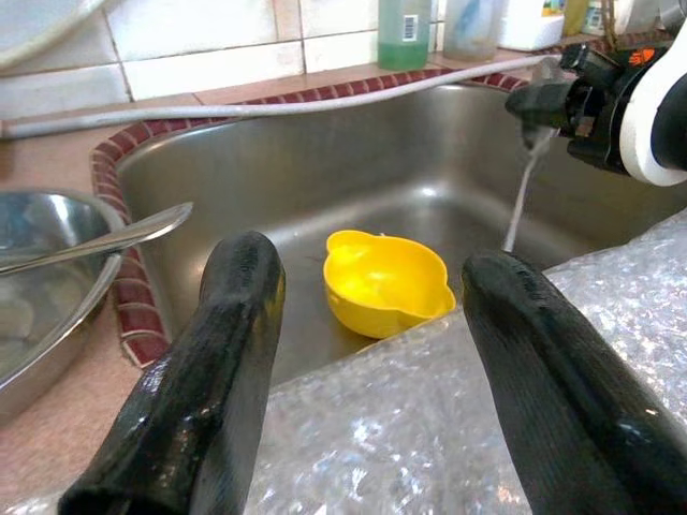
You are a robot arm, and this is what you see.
Of the surface at (48, 480) and the yellow bowl at (384, 281), the one nearer the lens is the surface at (48, 480).
The distance between the lens and the surface at (130, 356) is 167 mm.
From the look of it, the surface at (212, 62) is 450 mm from the camera.
In camera coordinates, the surface at (321, 260) has a depth of 455 mm.
The distance separating the yellow bowl at (384, 281) and the surface at (212, 62) is roughly 291 mm.
